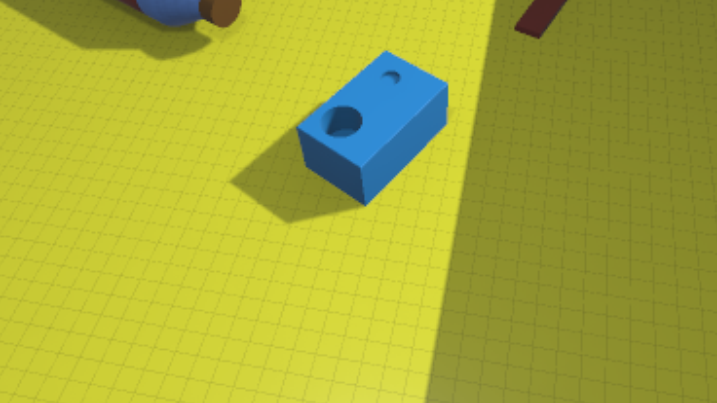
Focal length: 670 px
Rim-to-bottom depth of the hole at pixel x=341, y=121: 23 mm
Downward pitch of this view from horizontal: 55°
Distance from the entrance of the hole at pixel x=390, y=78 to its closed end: 3 mm
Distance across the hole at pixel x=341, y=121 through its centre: 26 mm
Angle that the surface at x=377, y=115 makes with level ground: 0°
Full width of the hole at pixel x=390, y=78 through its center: 13 mm
